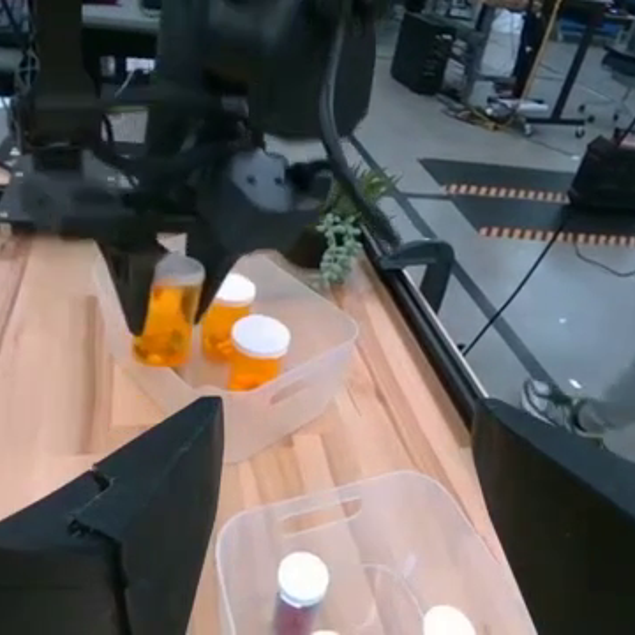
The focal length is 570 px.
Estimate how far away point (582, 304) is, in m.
2.424
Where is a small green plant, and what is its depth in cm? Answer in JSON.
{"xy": [337, 226], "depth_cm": 62.9}
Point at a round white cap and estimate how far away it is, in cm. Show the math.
Pixel: (302, 572)
Edges: (277, 579), (328, 579)
Span in pixels = 328 - 277 = 51 px
Actual span ≈ 2.6 cm
Distance = focal length · actual span / span in pixels = 570 · 2.6 / 51 = 29.1 cm
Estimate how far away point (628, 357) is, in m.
2.151
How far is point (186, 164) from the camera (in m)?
0.313
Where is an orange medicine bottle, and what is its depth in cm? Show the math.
Pixel: (231, 302)
Edges: (208, 356), (243, 278)
Span in pixels = √((243 - 208)² + (356 - 278)²) = 85 px
Actual span ≈ 7.6 cm
Distance = focal length · actual span / span in pixels = 570 · 7.6 / 85 = 51.0 cm
